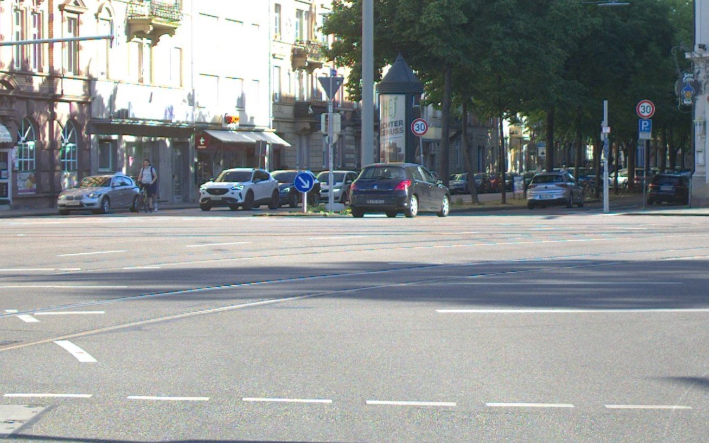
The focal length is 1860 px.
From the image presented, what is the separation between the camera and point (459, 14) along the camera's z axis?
65.8 metres

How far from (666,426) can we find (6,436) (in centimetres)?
357

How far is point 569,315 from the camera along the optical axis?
16760 millimetres

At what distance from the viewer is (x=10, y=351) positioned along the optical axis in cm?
1337

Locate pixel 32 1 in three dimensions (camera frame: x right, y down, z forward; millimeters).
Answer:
(-12278, -8342, 70710)

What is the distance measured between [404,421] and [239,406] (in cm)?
102

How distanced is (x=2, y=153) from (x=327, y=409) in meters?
60.5

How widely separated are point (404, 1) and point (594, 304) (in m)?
51.8

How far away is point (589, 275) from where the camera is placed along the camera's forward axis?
71.2ft

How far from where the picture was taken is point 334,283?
66.5ft

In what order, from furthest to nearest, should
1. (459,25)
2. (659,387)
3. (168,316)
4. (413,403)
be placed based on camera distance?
(459,25)
(168,316)
(659,387)
(413,403)

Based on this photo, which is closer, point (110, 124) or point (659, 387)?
point (659, 387)

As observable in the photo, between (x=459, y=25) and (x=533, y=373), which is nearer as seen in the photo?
(x=533, y=373)

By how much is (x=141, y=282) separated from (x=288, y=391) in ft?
30.3

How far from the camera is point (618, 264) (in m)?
23.6

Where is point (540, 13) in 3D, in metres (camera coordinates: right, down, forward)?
(6.88, -7.63, 68.59)

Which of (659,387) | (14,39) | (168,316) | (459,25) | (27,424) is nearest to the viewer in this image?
(27,424)

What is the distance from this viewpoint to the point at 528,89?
7932 centimetres

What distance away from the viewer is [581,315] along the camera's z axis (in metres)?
16.8

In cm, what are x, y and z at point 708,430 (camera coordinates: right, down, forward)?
(192, 113, 1009)

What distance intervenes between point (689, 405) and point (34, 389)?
394 cm

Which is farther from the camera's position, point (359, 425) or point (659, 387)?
point (659, 387)

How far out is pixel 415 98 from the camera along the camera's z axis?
64923mm
